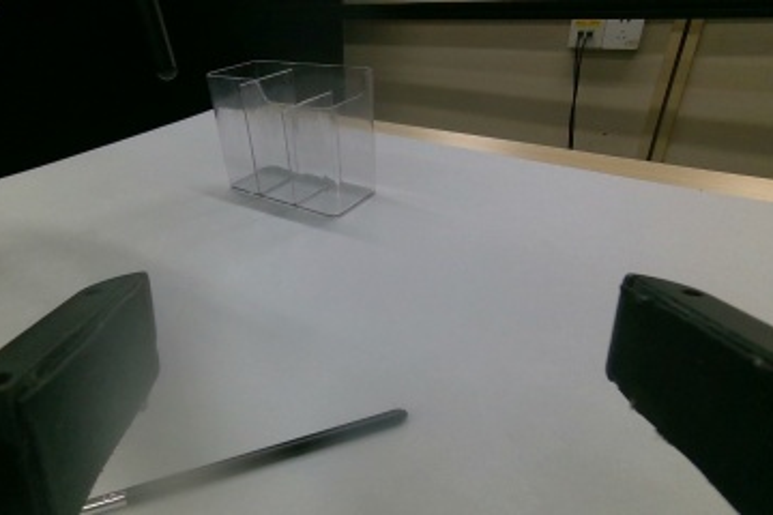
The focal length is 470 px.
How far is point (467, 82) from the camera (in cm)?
150.0
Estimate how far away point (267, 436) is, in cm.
19.8
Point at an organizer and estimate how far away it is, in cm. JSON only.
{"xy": [293, 108], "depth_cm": 33.0}
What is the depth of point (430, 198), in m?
0.376
